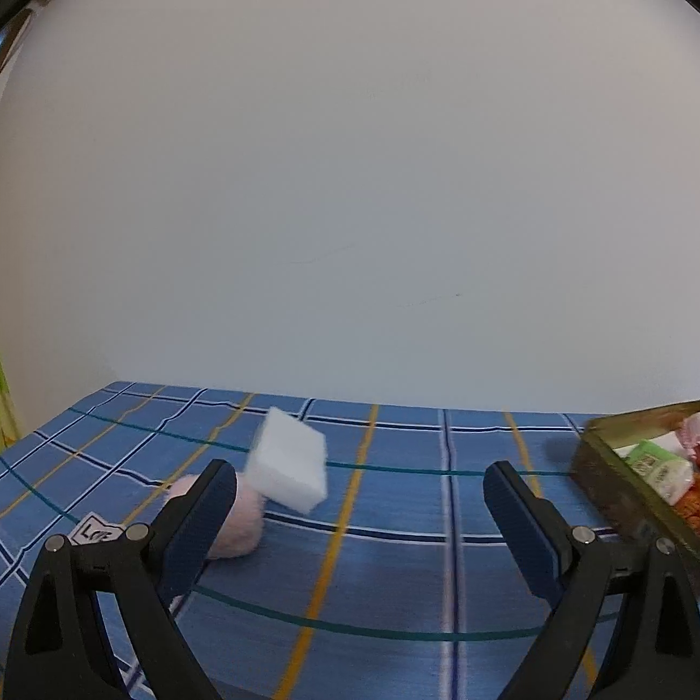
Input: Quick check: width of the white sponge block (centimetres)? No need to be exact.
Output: 6 cm.
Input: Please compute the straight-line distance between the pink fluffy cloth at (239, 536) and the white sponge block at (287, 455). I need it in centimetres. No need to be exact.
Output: 7 cm.
